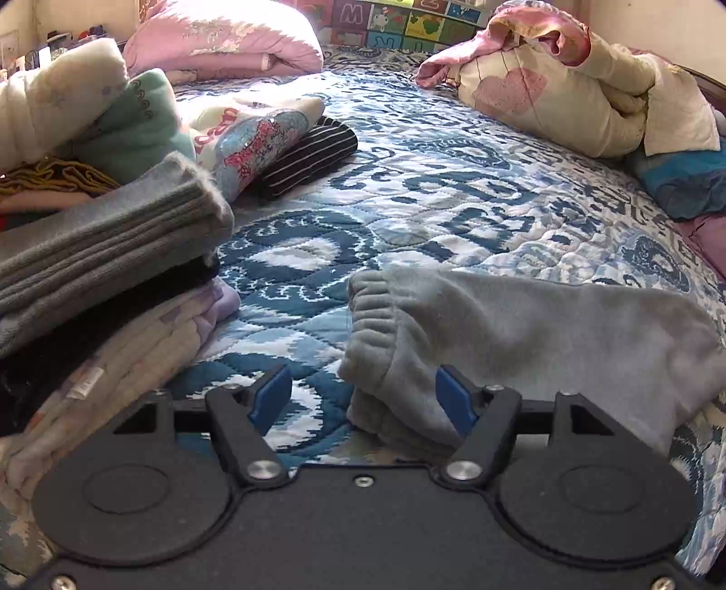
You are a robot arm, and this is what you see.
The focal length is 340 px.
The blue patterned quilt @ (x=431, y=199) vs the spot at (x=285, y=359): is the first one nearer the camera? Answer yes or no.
No.

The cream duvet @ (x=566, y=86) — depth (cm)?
62.9 centimetres.

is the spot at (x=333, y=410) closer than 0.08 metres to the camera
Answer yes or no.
No.

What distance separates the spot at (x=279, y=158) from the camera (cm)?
35.8 centimetres.

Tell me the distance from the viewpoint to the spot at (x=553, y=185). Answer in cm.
53.5 centimetres.

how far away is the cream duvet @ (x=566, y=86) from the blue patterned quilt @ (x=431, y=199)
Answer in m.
0.642 metres.

